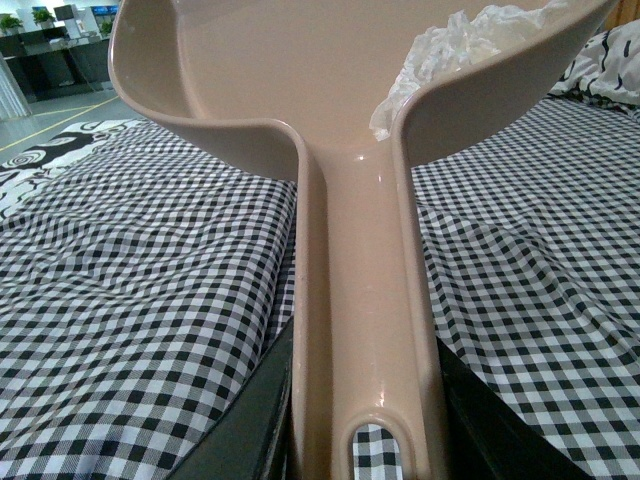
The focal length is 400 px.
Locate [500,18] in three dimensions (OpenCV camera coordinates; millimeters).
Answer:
(68, -85, 148)

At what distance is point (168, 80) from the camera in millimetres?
210

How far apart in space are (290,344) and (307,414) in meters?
0.016

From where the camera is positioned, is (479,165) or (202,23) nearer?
(202,23)

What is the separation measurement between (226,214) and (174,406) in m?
0.331

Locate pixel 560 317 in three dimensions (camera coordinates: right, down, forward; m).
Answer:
(0.255, 0.076, 0.418)

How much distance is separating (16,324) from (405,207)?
468 millimetres

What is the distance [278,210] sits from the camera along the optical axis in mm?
608

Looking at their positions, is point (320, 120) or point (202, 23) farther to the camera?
point (202, 23)

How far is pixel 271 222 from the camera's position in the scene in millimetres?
571

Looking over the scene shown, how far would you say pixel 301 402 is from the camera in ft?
0.238

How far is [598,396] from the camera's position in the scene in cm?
34.1

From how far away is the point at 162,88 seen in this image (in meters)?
0.204

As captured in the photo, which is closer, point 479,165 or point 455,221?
point 455,221

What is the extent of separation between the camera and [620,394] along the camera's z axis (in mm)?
339

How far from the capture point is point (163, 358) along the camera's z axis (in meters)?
0.338

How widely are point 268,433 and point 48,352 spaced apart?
1.350 ft
